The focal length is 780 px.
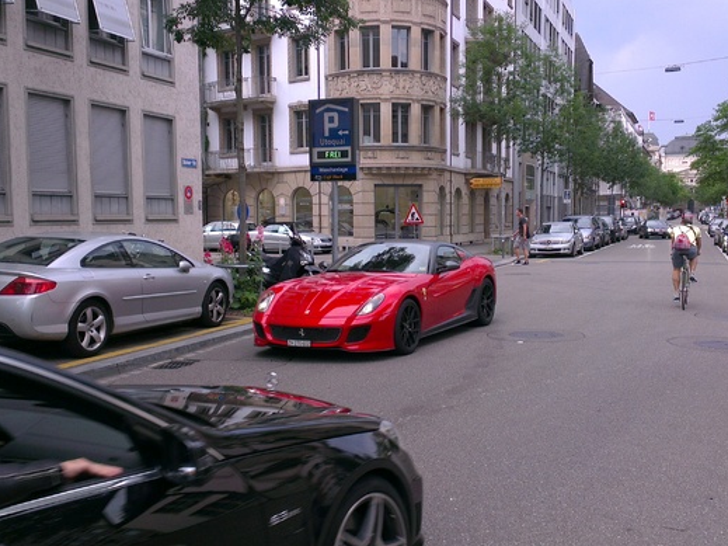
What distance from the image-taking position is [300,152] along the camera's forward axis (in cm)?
3935

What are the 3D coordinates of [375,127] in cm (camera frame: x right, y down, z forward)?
(54, -687, 3663)

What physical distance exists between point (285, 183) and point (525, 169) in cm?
2411

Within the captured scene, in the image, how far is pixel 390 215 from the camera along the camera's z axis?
37898mm

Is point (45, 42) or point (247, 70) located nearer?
point (45, 42)

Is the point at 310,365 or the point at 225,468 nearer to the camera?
the point at 225,468

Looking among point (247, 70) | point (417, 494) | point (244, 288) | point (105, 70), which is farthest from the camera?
point (247, 70)

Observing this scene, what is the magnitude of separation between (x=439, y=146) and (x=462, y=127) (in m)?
3.91

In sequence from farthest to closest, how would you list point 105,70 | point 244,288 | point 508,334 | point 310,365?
point 105,70, point 244,288, point 508,334, point 310,365

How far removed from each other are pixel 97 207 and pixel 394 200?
21843 millimetres

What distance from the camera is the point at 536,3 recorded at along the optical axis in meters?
57.9

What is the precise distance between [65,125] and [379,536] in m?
15.0

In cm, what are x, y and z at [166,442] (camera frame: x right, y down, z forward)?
(-61, 52, 242)

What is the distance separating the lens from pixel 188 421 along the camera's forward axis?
2623 mm

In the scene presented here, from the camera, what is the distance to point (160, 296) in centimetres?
1028

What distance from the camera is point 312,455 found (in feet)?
9.49

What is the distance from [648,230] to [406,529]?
56.1 metres

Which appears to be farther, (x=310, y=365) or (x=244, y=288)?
(x=244, y=288)

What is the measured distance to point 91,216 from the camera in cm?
1688

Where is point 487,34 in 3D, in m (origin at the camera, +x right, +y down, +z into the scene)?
(5.69, -10.98, 35.63)

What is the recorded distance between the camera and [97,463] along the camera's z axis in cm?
236

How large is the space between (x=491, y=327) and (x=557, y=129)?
28.7 m

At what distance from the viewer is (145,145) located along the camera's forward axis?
18.5 metres
